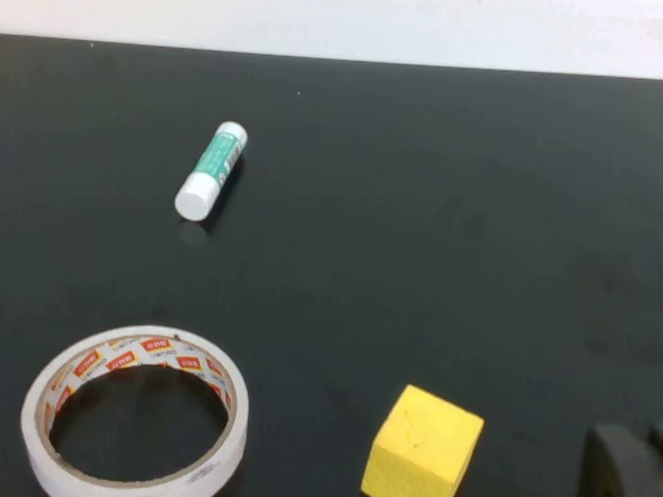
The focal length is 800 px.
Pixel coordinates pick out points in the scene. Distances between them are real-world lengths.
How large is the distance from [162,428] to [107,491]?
0.161ft

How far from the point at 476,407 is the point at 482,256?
0.12m

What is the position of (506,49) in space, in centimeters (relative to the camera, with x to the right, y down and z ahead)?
(14.4, -16.4, 67.4)

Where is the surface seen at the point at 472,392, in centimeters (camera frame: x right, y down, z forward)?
(6.9, 7.1, 39.7)

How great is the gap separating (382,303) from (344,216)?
0.253 feet

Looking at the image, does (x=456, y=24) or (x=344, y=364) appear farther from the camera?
(x=456, y=24)

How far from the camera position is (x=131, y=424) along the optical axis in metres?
0.36

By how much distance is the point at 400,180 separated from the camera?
0.53 metres

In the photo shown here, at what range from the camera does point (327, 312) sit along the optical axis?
0.43 metres

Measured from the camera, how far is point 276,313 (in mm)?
423

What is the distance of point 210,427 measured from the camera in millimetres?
362

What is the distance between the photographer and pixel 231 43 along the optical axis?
65.4 cm

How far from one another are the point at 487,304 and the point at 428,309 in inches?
1.37

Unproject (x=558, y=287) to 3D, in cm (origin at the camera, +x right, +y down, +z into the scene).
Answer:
(13.0, 2.2, 46.7)

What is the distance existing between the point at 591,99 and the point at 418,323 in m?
0.31

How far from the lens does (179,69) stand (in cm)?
61.1

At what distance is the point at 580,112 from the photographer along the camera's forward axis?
2.069ft

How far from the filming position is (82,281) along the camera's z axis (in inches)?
16.67

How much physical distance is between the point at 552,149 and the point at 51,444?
39.8 centimetres

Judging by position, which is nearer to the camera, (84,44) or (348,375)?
(348,375)

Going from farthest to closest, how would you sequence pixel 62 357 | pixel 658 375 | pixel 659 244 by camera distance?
pixel 659 244 > pixel 658 375 > pixel 62 357

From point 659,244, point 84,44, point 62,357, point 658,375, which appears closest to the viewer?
point 62,357

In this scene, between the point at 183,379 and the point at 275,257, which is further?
the point at 275,257
